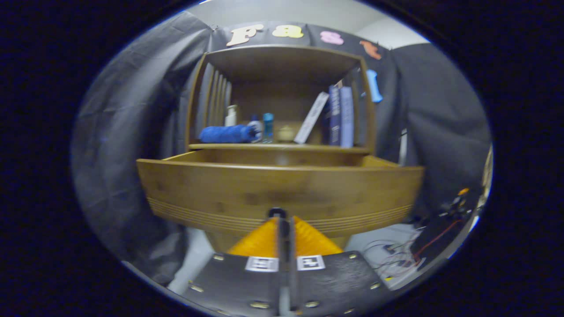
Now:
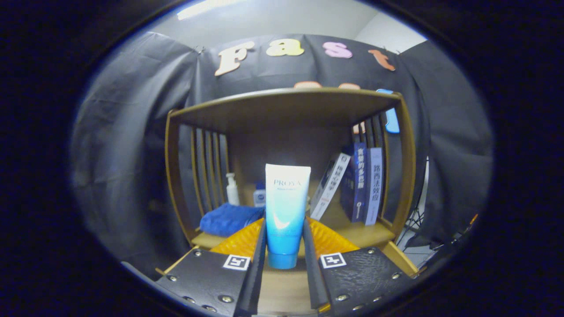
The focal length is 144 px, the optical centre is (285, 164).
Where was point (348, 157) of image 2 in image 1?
[327, 95]
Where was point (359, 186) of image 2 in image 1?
[335, 113]
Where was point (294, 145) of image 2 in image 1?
[285, 94]
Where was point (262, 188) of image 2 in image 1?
[256, 120]
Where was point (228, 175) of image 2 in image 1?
[230, 107]
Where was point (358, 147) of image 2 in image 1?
[333, 87]
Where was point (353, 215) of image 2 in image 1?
[330, 139]
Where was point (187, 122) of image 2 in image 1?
[212, 62]
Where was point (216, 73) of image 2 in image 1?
[227, 44]
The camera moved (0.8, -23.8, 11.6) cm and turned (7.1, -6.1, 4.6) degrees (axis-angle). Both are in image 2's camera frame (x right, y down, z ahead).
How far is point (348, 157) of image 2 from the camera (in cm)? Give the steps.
In image 1: (327, 95)
Lens distortion: too large to triangulate
Depth by eye: about 39.7 cm
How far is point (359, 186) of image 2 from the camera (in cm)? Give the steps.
In image 1: (335, 113)
Lens distortion: too large to triangulate
Depth by eye: about 35.8 cm
